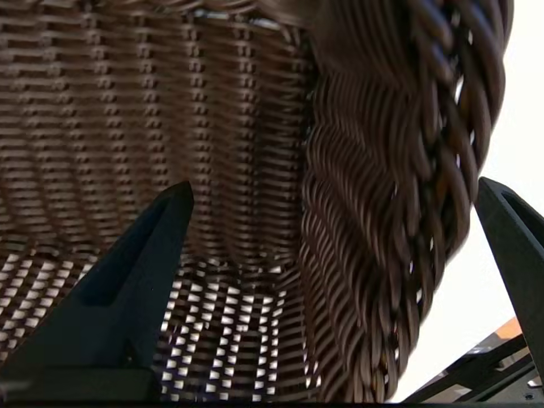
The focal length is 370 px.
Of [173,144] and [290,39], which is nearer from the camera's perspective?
[290,39]

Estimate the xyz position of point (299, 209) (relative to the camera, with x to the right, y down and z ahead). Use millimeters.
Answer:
(14, 3, 178)

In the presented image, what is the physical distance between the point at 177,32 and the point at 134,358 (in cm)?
12.2

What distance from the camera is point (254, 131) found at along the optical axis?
16.4 cm

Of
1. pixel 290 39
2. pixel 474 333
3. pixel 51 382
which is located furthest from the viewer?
pixel 474 333

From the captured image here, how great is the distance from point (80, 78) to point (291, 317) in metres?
0.142

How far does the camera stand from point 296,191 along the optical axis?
0.175 metres

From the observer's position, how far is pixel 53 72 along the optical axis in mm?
161

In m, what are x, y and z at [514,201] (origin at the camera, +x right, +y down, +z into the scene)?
(0.071, -0.001, 0.102)

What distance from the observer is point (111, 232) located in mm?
195

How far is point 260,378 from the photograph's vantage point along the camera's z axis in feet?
0.524

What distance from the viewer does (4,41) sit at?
0.157 metres

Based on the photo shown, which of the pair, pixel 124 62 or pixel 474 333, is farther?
pixel 474 333

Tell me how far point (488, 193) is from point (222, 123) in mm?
110

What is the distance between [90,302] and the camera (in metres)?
0.082

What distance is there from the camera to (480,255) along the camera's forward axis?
0.740ft

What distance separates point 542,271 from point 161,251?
0.097 metres

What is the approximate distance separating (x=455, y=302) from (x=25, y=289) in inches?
10.15

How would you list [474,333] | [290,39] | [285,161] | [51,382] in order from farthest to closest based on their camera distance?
1. [474,333]
2. [285,161]
3. [290,39]
4. [51,382]

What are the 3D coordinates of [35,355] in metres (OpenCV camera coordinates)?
(-0.043, 0.027, 0.069)

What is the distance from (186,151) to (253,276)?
72mm

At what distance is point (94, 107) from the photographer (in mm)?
167

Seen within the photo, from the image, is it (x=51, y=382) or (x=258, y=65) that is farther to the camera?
(x=258, y=65)
